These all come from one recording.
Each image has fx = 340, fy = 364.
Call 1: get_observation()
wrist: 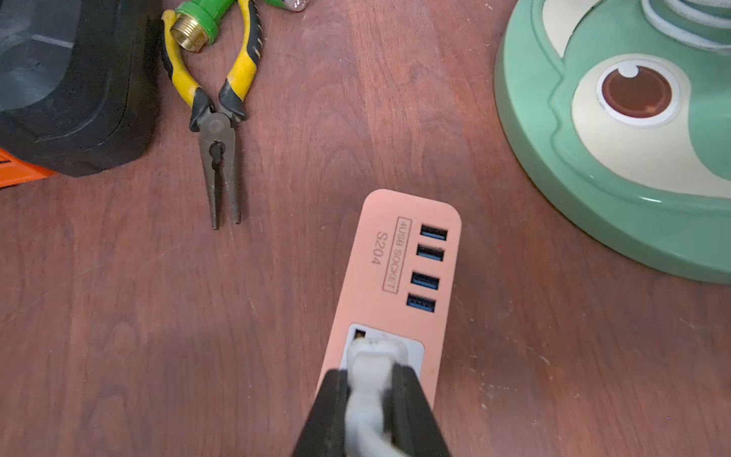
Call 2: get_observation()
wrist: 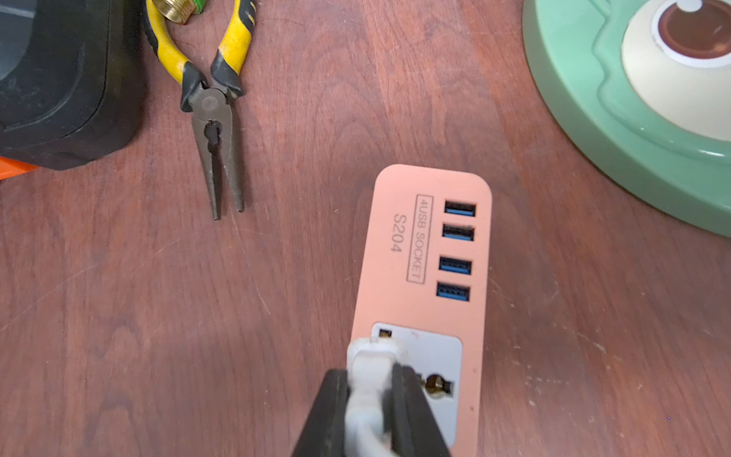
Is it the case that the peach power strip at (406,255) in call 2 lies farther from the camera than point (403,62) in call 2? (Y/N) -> N
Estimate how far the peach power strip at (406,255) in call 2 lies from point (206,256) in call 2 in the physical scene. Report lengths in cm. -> About 11.4 cm
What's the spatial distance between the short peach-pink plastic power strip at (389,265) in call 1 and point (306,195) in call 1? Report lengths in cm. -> About 7.5 cm
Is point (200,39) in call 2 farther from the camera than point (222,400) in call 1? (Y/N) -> Y
